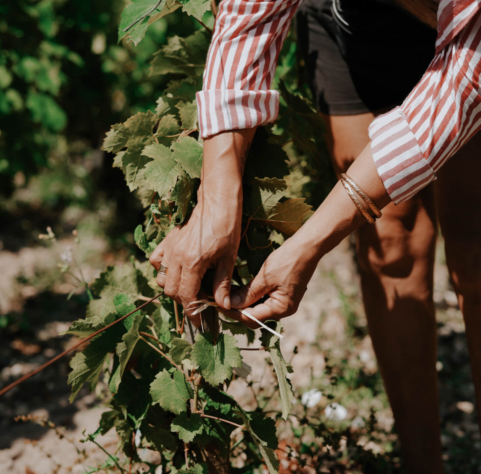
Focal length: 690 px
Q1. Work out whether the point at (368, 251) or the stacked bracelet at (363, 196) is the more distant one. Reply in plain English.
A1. I think the point at (368, 251).

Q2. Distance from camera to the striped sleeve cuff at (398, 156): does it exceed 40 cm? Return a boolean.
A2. true

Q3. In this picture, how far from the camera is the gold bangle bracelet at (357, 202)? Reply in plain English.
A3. Maybe 87.1 cm.

